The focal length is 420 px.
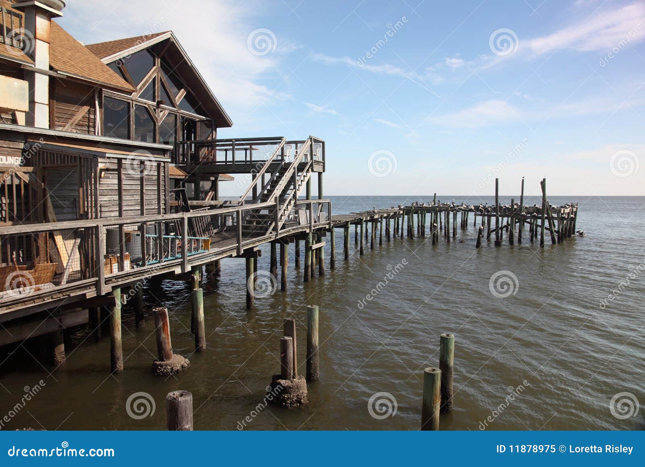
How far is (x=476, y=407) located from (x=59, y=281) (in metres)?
8.55

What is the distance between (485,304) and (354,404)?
9.87 m

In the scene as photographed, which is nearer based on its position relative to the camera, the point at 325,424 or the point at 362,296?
the point at 325,424

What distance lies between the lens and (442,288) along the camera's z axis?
19.4m

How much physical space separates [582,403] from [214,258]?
31.2 ft

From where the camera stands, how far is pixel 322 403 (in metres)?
8.55

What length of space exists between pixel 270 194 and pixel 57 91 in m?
8.05

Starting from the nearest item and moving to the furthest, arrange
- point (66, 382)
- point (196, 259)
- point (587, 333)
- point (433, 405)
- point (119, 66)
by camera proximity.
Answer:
point (433, 405), point (66, 382), point (196, 259), point (587, 333), point (119, 66)

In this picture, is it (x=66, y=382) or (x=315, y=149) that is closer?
(x=66, y=382)

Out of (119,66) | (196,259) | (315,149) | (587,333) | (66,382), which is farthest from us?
(315,149)

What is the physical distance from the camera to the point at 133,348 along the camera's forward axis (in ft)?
35.9

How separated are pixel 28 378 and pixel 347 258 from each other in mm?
18415

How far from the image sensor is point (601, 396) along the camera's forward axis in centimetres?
938

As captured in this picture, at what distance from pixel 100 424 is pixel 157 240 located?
177 inches

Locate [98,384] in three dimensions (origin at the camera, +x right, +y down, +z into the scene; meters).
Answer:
(-4.77, 3.22, 8.84)

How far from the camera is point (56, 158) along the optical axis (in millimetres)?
10375

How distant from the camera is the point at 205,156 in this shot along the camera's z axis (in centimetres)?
2031

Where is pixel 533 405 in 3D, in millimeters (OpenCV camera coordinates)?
(4532, 3672, 8898)

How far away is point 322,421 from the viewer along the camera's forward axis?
26.0 ft

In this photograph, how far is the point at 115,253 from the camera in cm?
999

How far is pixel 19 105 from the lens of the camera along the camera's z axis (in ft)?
34.7

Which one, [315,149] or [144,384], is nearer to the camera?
[144,384]

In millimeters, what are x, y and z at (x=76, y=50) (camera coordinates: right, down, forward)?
(-8068, -6000, 13609)
